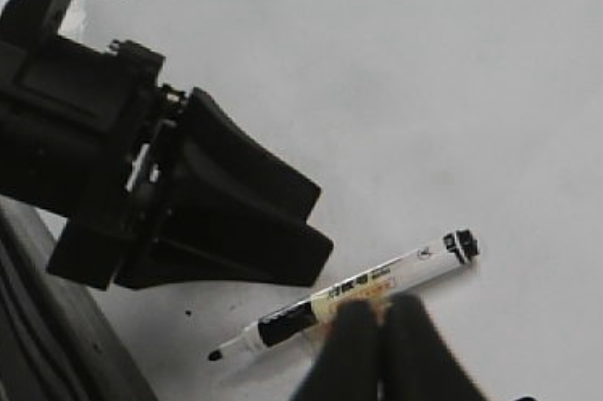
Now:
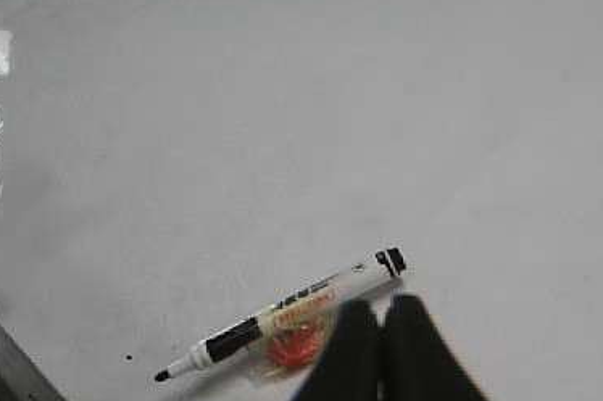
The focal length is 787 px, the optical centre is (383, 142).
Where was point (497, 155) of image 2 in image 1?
[597, 111]
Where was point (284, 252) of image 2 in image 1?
[347, 209]
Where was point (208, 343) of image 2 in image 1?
[260, 327]
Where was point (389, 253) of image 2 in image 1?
[459, 236]
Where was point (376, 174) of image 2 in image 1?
[452, 121]
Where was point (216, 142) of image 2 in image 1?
[279, 57]
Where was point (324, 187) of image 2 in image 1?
[393, 131]
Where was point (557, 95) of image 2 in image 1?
out of view
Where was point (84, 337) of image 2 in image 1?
hidden
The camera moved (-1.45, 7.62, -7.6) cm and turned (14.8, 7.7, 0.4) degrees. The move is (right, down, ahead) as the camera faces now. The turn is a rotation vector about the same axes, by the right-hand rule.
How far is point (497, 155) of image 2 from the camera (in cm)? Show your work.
Same point in image 1: (597, 111)
Lens distortion: small
With the camera's turn undone = (597, 111) rotated by (-14.8, -7.7, -0.4) degrees = (490, 314)
Disparity in y = 314 - 155 = 159 px
Pixels from centre = 314 - 142 = 172 px
Depth = (focal length * move down - pixels from centre * move ahead) / disparity = (787 * 7.62 - 172 * (-7.6)) / 159 = (5996.94 - (-1307.2)) / 159 = 7304.14 / 159 = 45.9 cm
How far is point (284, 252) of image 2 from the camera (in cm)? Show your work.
Same point in image 1: (347, 209)
Lens distortion: small
With the camera's turn undone = (347, 209) rotated by (-14.8, -7.7, -0.4) degrees = (235, 427)
Disparity in y = 427 - 252 = 175 px
Pixels from centre = 427 - 142 = 285 px
Depth = (focal length * move down - pixels from centre * move ahead) / disparity = (787 * 7.62 - 285 * (-7.6)) / 175 = (5996.94 - (-2166)) / 175 = 8162.94 / 175 = 46.6 cm
